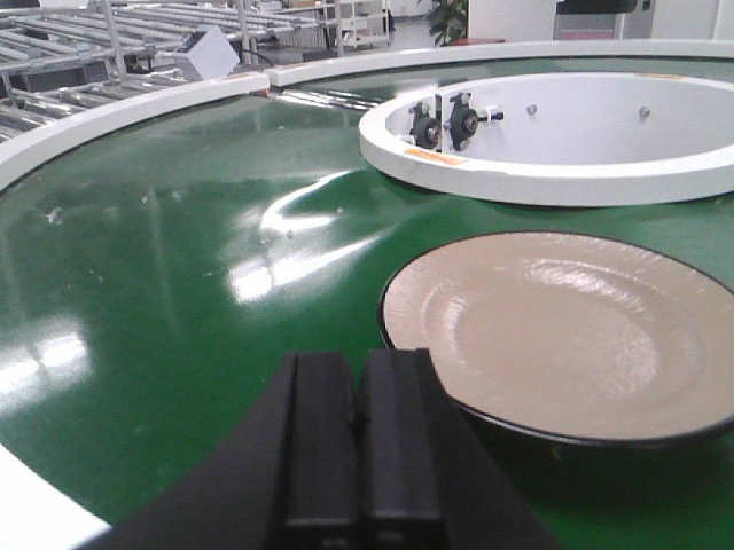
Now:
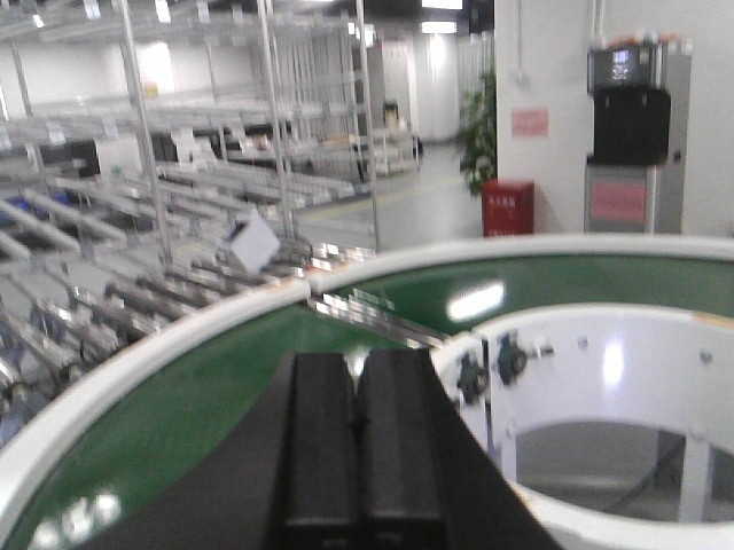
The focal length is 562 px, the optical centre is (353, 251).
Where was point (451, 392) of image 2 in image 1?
[403, 139]
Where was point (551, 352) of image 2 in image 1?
[501, 118]
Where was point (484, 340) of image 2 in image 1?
[437, 95]
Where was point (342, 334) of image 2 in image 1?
[299, 112]
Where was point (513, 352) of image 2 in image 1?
[464, 111]
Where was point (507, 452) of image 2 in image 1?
hidden
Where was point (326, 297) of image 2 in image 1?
[286, 91]
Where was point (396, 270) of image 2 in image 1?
[356, 72]
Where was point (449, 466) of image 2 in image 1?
on the gripper
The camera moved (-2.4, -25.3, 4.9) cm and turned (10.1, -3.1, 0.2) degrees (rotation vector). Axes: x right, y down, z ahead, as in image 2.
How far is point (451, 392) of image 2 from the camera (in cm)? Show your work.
Match in image 1: (403, 139)
Lens distortion: small
Corrected for the turn = (403, 139) rotated by (-10.1, 3.1, -0.2) degrees = (432, 239)
Shift in y = 239 − 392 = -153 px
Pixels from centre = 239 − 251 = -12 px
Depth = (focal length × move down − pixels from centre × move ahead) / shift = (562 × (-25.3) − (-12) × 4.9) / (-153) = (-14218.6 − (-58.8)) / (-153) = -14159.8 / (-153) = 92.5 cm
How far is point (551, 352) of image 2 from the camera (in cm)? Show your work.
Match in image 1: (501, 118)
Lens distortion: small
Corrected for the turn = (501, 118) rotated by (-10.1, 3.1, -0.2) degrees = (530, 218)
Shift in y = 218 − 352 = -134 px
Pixels from centre = 218 − 251 = -33 px
Depth = (focal length × move down − pixels from centre × move ahead) / shift = (562 × (-25.3) − (-33) × 4.9) / (-134) = (-14218.6 − (-161.7)) / (-134) = -14056.9 / (-134) = 104.9 cm
